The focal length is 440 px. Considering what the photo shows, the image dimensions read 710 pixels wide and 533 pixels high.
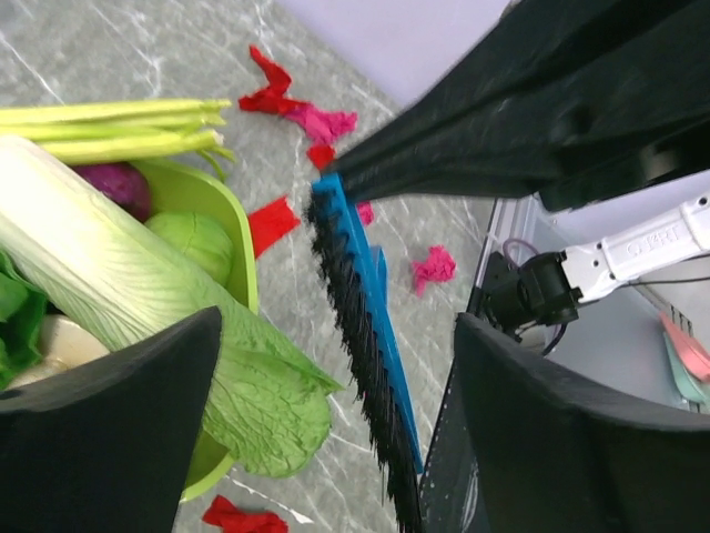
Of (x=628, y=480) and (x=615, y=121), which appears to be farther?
(x=615, y=121)

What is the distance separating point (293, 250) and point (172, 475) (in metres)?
0.405

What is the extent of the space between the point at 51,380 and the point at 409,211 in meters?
0.577

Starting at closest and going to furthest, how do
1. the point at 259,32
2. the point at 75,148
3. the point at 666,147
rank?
the point at 666,147, the point at 75,148, the point at 259,32

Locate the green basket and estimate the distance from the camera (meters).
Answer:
(244, 261), 0.385 meters

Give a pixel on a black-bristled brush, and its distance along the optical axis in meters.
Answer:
[361, 289], 0.136 meters

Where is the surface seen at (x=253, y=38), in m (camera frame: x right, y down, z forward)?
(-0.142, -0.327, 0.611)

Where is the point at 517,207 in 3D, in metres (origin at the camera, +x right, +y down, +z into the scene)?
(0.295, -0.112, 0.778)

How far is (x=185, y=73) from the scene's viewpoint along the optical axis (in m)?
0.529

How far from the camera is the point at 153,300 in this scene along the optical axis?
268 millimetres

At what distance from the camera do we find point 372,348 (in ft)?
0.432

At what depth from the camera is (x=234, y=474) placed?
0.387 metres

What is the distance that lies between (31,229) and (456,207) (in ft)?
1.877

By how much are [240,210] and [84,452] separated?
34.0 cm

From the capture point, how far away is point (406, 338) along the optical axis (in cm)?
54.4

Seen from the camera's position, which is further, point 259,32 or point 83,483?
point 259,32

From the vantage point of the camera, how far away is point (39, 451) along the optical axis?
67 millimetres

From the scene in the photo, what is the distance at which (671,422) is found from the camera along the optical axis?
0.061 metres

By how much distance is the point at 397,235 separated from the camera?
603mm
